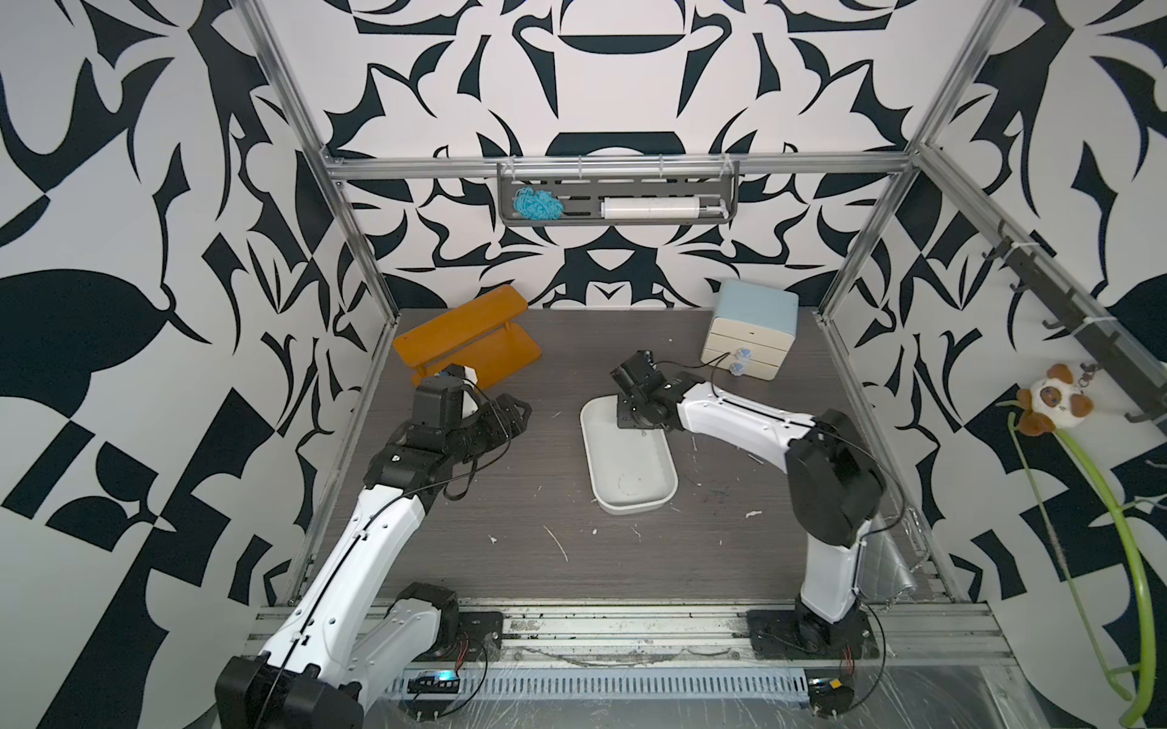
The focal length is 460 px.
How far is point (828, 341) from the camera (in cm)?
120.4
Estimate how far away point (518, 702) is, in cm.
69.4
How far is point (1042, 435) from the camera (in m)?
0.646
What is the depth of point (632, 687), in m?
0.711
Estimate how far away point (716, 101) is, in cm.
86.9
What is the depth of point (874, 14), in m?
0.762
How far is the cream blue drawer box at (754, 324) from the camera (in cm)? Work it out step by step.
Edges: (743, 364), (765, 283)
Actual span ~ 19.5 cm
Span in the image = sqrt((765 - 743)**2 + (364 - 283)**2) = 84 px
Depth = focal length * actual span / span in the image = 460 * 19.5 / 84 = 106.8 cm
